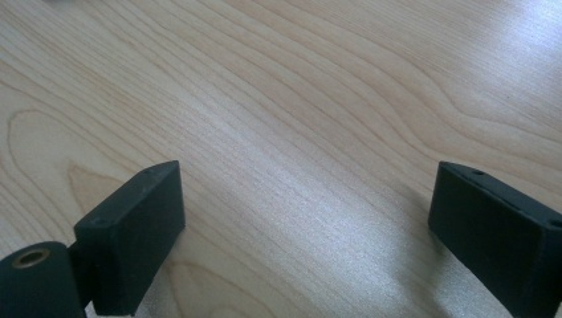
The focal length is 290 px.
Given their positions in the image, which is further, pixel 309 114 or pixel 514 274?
pixel 309 114

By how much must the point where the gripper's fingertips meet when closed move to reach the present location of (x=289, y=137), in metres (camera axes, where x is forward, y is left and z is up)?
(0.006, 0.005, 0.015)

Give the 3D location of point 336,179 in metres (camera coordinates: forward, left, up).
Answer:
(0.110, -0.021, -0.008)

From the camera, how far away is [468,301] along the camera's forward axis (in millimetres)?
91

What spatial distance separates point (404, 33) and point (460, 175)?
9.8 cm

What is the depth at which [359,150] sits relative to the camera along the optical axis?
0.115 metres

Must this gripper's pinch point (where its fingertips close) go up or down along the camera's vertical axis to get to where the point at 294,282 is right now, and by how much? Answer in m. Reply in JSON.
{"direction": "down", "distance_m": 0.034}

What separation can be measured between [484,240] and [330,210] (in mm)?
47

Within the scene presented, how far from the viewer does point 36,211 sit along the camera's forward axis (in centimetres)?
10.5

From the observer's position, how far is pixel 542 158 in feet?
0.371

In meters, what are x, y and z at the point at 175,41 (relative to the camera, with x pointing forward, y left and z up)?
(0.145, 0.053, 0.059)

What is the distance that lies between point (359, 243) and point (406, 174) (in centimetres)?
3.3

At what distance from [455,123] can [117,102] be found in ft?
0.481

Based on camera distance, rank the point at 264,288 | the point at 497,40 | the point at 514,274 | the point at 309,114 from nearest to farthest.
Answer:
1. the point at 514,274
2. the point at 264,288
3. the point at 309,114
4. the point at 497,40

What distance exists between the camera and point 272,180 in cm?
11.0

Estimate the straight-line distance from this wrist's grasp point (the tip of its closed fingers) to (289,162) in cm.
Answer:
0.7

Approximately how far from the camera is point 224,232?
0.101 metres

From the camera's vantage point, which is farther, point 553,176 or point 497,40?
point 497,40

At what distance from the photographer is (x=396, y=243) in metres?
0.099

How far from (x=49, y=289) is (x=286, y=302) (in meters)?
0.063

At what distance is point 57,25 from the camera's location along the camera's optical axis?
15.1 centimetres

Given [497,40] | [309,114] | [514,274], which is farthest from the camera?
[497,40]

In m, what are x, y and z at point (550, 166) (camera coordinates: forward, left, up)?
(0.111, -0.105, -0.003)

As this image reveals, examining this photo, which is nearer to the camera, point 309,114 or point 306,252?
point 306,252

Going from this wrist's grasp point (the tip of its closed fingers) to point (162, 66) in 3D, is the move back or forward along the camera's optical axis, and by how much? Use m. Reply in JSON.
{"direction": "forward", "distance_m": 0.024}

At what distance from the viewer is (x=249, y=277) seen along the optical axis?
0.094 meters

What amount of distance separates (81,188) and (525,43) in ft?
0.696
